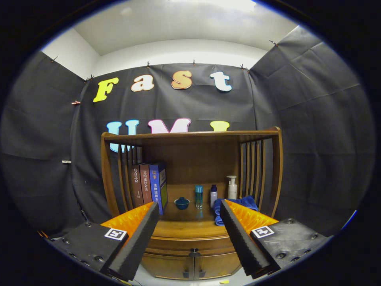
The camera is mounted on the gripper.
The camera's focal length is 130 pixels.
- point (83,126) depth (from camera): 940 mm
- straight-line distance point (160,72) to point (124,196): 1387 mm
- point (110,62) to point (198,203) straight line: 2190 mm
